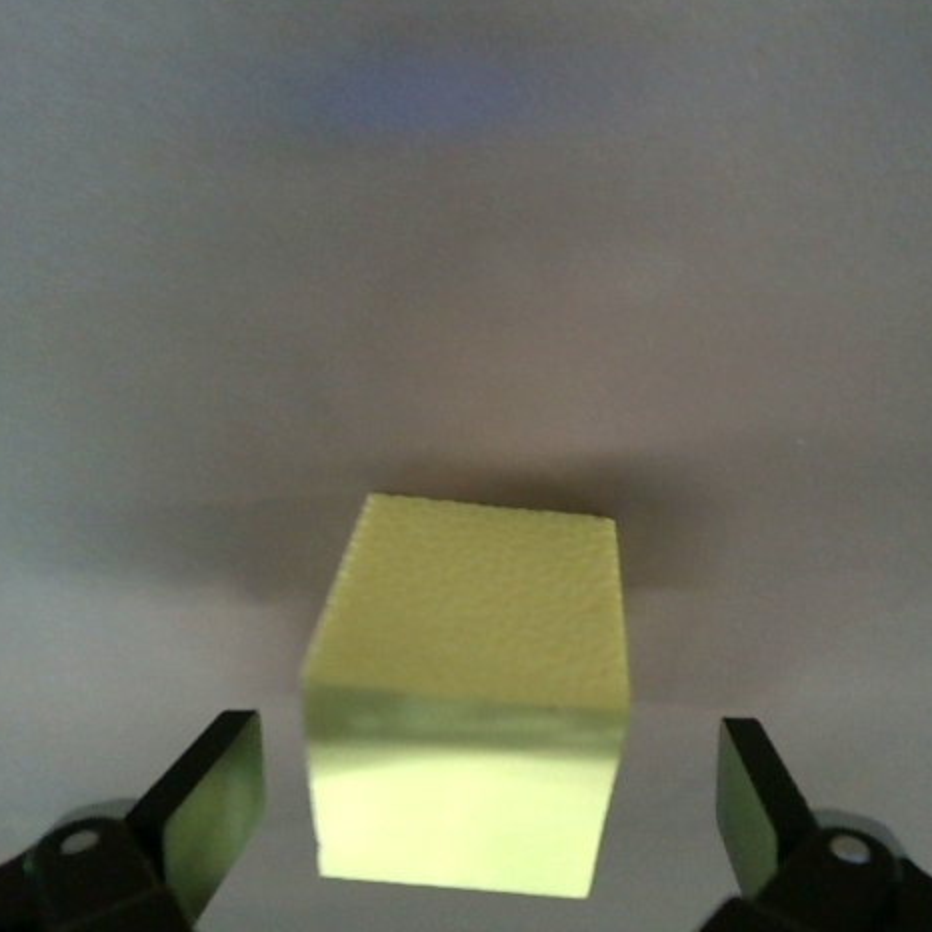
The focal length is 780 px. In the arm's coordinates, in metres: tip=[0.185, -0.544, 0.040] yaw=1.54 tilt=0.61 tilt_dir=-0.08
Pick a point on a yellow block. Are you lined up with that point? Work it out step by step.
Yellow block: pixel (477, 673)
Spot straight below the gripper: (491, 753)
Gap right in the image ≈ -0.001 m
Gap up in the image ≈ 0.035 m
Image right, in the arm's axes = (cos(yaw), sin(yaw)) = (cos(1.54), sin(1.54)) = (0.031, 1.000)
Image up, in the arm's axes = (-sin(yaw), cos(yaw)) = (-1.000, 0.031)
Move = gap right × image right + gap up × image up = -0.001 × (0.031, 1.000) + 0.035 × (-1.000, 0.031) = (-0.035, 0.000) m
Goal = tip + move = (0.185, -0.544) + (-0.035, 0.000) = (0.150, -0.544) m
Distance to move = √((-0.035)² + 0.000²) = 0.035 m
Lined up (within 0.02 m)? 0.035 ≥ 0.02, so no
